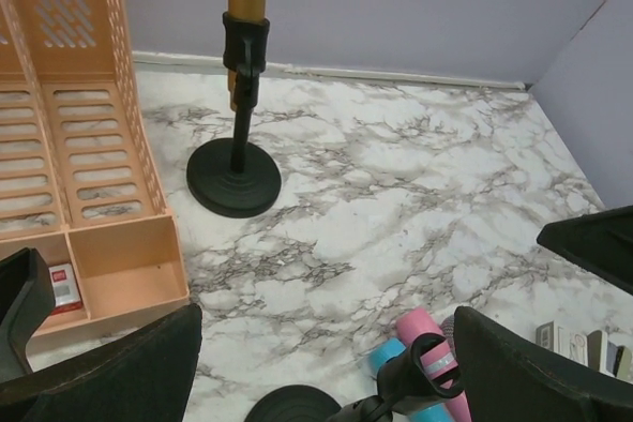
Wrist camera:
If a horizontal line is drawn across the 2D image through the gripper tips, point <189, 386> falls below it.
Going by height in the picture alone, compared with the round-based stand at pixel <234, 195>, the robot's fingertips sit lower.
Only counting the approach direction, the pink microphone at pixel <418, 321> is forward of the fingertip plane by 16.8 centimetres.
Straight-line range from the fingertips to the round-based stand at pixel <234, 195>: 37.5 centimetres.
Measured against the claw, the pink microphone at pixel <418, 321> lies right.
